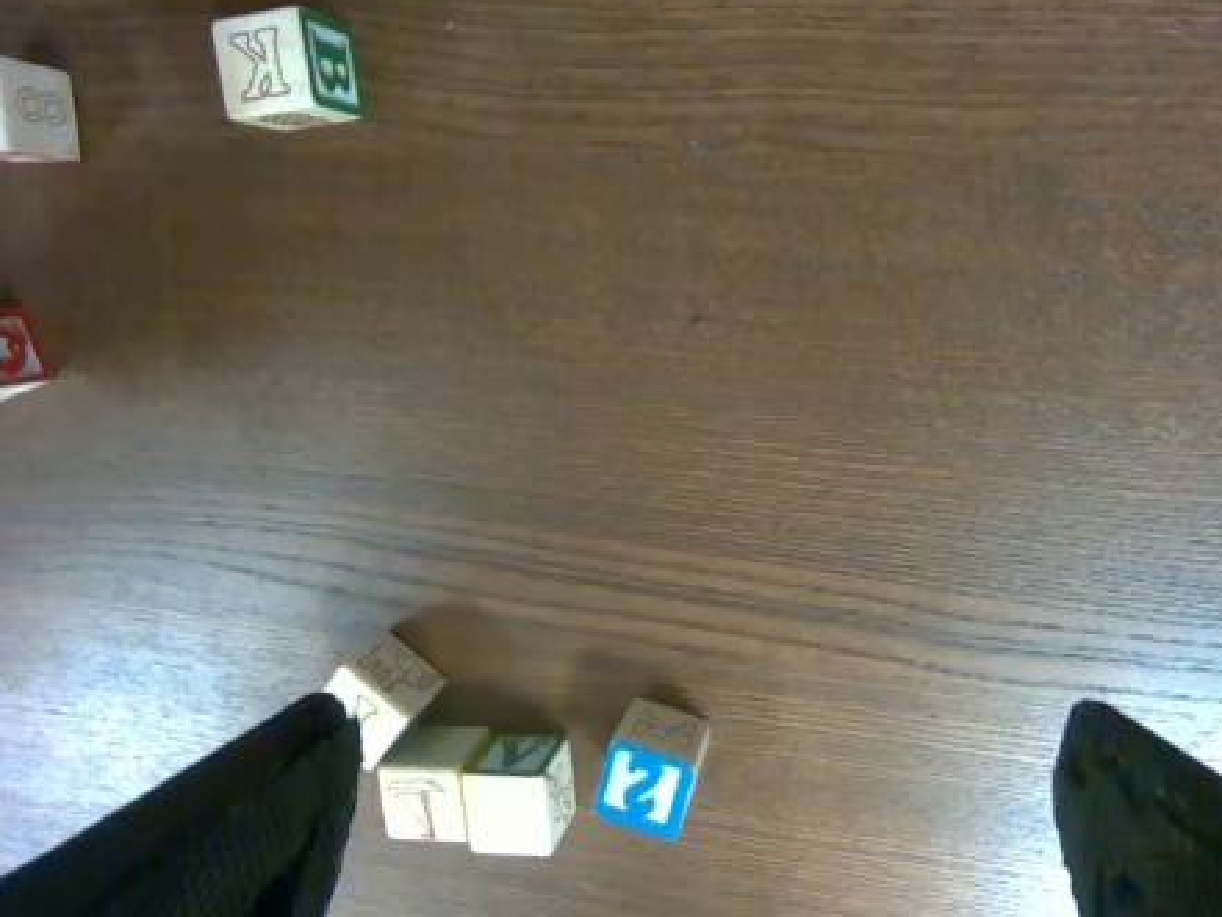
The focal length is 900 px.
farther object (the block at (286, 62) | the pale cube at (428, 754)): the pale cube
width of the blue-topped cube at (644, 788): 31mm
